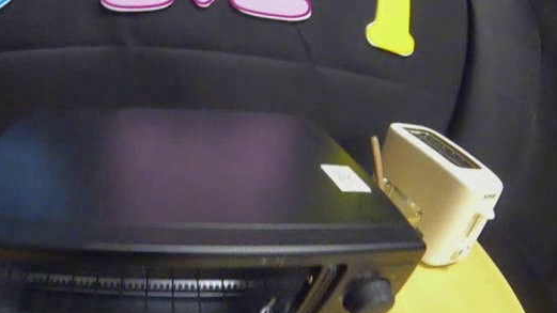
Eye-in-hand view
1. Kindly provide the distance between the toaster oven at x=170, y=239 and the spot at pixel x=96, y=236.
Approx. 3.7 centimeters
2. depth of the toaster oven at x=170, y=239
Approx. 15.6 centimeters
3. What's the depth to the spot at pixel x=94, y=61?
Approx. 45.1 centimeters
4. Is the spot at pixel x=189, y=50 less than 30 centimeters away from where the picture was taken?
Nope
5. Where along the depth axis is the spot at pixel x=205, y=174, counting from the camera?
Approx. 22.0 centimeters
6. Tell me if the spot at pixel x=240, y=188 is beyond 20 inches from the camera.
Nope
